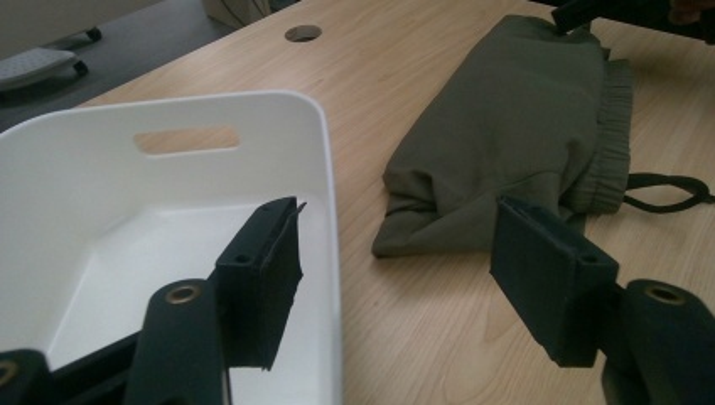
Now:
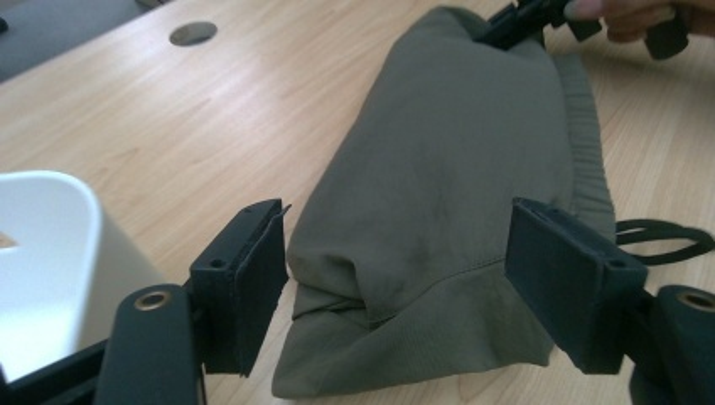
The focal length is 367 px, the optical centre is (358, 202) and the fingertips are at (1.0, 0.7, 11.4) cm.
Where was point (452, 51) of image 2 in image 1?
[521, 49]
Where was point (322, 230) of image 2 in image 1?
[410, 161]
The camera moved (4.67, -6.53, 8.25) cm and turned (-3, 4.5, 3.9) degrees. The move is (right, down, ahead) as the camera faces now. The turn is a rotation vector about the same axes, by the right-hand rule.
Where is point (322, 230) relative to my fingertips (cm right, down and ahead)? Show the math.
In image 1: (410, 161)
Lens distortion: small
With the camera's turn undone = (410, 161) rotated by (3, -4.5, -3.9) degrees = (378, 139)
Shift in y = 139 - 230 = -91 px
Pixels from centre = 139 - 202 = -63 px
Depth = (focal length · move down - pixels from centre · move ahead) / shift = (367 · (-6.53) - (-63) · 8.25) / (-91) = (-2396.51 - (-519.75)) / (-91) = -1876.76 / (-91) = 20.6 cm
Right of the camera = (x - centre x) · depth / focal length = (322 - 358) · 20.6 / 367 = -2.0 cm
Down from the camera = (y - centre y) · depth / focal length = (230 - 202) · 20.6 / 367 = 1.6 cm
From the fingertips = (right, down, depth) - fingertips = (-2.0, 1.6, 20.6) - (1.0, 0.7, 11.4) = (-3.0, 0.9, 9.2) cm
Is that point where the fingertips would close? no
